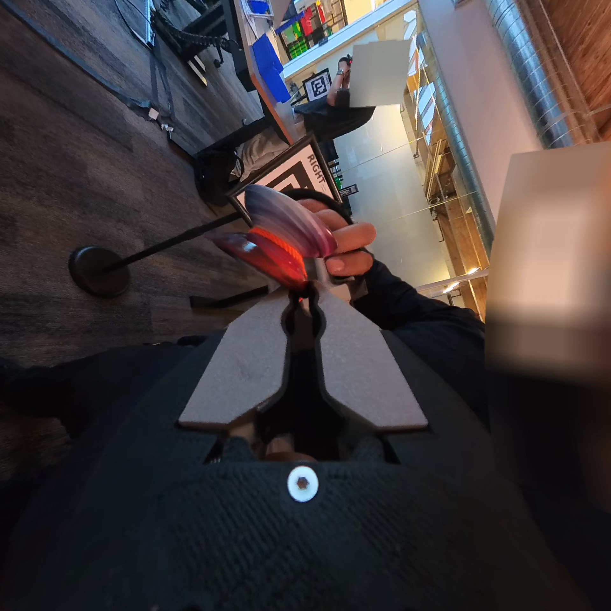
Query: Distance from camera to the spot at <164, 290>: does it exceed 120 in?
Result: No.
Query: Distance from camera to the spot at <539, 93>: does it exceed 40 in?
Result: Yes.
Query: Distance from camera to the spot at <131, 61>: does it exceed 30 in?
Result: Yes.
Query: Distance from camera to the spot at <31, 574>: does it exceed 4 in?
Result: Yes.
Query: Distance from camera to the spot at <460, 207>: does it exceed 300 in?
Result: No.
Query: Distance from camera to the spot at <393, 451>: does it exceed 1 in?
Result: Yes.
